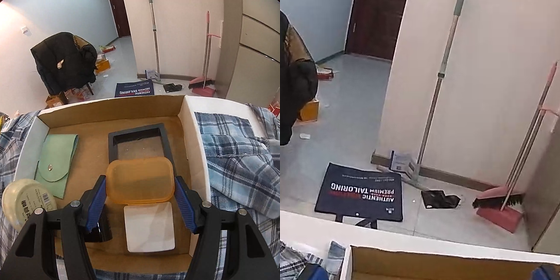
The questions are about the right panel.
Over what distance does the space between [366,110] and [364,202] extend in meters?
1.174

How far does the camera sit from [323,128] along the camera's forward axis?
206.9 cm

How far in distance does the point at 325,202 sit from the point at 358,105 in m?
1.309

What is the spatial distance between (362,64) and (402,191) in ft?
8.530

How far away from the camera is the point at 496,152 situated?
165.9 centimetres

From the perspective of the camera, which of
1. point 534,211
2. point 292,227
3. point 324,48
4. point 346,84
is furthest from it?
point 324,48

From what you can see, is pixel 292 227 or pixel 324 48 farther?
pixel 324 48

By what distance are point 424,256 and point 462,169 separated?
4.908 feet

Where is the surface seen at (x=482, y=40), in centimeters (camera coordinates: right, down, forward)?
(30.4, -51.0, 142.8)

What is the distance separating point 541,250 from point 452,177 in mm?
676

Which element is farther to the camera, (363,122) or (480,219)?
(363,122)

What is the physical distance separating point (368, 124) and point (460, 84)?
94.9cm

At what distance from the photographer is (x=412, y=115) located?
1648mm

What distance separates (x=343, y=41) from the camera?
403.9 centimetres

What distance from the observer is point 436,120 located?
1.631 m

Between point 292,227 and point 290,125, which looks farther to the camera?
point 290,125

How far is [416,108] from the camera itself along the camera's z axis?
1627mm

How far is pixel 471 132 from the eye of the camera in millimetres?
1630

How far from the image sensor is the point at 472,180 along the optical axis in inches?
69.01

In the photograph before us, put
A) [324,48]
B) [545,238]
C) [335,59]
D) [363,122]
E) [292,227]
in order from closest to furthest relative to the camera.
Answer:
[292,227] < [545,238] < [363,122] < [324,48] < [335,59]

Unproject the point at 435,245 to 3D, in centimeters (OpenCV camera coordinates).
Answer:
(1.8, 12.5, 33.9)

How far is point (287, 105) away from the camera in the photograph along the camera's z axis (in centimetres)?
124.7

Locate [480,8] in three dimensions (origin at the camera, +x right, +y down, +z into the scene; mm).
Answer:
(287, -664, 1364)
